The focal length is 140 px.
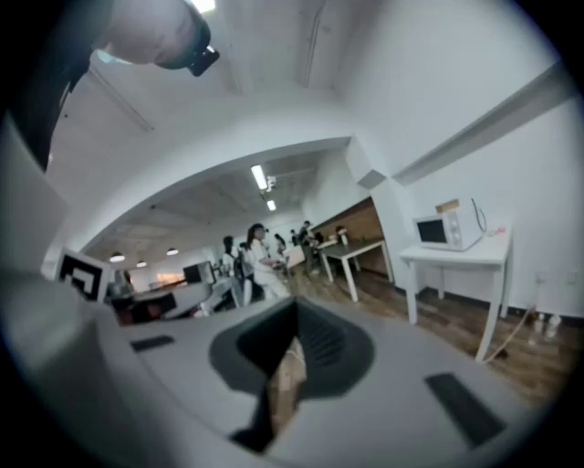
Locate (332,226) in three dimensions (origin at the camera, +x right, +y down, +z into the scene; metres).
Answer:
(1.093, -0.084, 3.886)

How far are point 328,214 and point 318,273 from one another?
173.9 centimetres

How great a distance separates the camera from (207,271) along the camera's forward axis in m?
2.446

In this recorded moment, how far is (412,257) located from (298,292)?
8.381 ft

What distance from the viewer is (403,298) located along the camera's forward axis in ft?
4.461

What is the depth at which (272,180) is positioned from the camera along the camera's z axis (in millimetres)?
3423

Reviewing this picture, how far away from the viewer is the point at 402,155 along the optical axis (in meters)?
1.029

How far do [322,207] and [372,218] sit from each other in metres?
1.958

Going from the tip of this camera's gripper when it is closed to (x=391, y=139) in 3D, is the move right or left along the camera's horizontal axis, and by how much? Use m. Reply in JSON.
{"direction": "right", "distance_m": 0.984}

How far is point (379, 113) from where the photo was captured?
1046mm

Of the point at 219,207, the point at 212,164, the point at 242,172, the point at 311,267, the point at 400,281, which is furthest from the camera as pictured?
the point at 219,207

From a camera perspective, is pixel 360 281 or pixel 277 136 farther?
pixel 360 281

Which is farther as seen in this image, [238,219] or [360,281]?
[238,219]

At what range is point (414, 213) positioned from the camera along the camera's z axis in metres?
1.253

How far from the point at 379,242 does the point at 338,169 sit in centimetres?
153.0

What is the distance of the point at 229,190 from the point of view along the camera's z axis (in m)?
4.079

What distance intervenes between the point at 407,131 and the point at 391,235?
117.1cm

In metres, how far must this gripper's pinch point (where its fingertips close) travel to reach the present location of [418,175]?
1.694

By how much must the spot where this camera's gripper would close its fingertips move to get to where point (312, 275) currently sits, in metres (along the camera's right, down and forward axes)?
(0.523, 1.312, 3.776)

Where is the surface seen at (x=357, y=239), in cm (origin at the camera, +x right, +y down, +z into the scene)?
(131.1, 22.8, 273.0)

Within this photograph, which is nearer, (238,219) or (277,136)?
(277,136)

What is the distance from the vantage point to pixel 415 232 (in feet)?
2.953

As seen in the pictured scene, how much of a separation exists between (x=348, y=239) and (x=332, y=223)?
876mm

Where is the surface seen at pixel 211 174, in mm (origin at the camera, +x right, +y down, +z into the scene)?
(-975, -640, 1387)

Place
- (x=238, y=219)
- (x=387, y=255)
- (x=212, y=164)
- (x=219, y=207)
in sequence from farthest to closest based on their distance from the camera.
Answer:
(x=238, y=219) > (x=219, y=207) > (x=387, y=255) > (x=212, y=164)

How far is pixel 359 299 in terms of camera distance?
5.949 feet

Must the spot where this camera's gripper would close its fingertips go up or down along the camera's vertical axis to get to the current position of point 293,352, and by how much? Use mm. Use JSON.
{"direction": "down", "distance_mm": 1265}
